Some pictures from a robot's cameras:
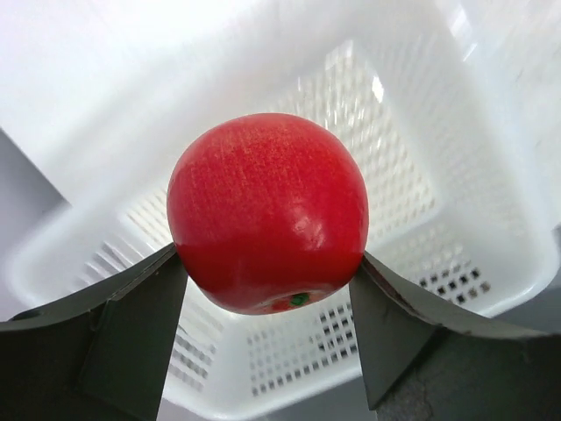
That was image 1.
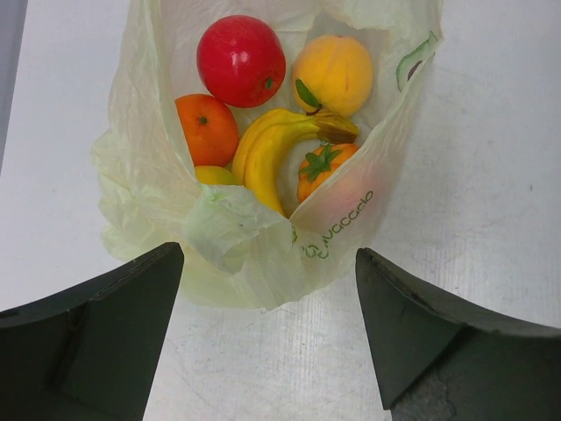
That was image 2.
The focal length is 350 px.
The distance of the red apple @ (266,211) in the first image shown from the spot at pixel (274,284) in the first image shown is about 22 mm.
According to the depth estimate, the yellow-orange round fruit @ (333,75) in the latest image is 309 mm from the camera.
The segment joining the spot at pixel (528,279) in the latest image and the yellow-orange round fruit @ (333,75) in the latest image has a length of 265 mm.
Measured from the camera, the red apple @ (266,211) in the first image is 100 mm away.
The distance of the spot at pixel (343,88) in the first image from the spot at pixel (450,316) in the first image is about 233 mm.
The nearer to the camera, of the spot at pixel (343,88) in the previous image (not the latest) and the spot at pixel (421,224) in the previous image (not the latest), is the spot at pixel (343,88) in the previous image (not the latest).
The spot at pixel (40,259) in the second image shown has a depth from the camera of 433 mm.
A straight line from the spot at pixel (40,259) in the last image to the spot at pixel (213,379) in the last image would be 270 mm long.
